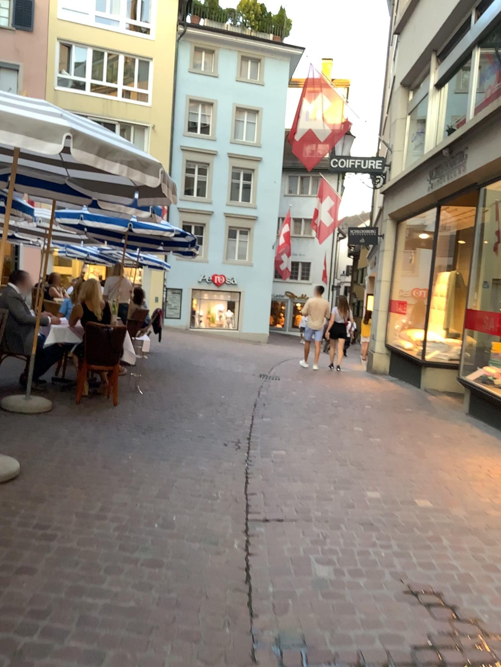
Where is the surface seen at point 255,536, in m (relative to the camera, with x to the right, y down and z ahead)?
(0.04, 1.19, 3.16)

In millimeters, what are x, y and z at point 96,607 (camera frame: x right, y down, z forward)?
(-634, 1165, 2311)

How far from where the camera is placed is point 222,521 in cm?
333

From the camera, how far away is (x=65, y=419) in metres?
4.98

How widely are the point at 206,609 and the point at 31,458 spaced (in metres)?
2.06

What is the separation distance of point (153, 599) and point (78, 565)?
44 centimetres

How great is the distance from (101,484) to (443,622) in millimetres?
2186

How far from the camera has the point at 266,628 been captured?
91.0 inches

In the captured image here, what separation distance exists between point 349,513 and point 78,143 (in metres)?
2.69

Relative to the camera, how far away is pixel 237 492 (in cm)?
382

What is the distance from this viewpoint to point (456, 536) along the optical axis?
327 cm

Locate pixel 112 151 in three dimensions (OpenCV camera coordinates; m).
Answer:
(-0.70, -0.89, 2.83)

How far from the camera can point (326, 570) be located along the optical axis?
281 cm

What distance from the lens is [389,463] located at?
4535 millimetres

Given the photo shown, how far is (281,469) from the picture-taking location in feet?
14.3

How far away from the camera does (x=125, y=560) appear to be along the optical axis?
2715 mm
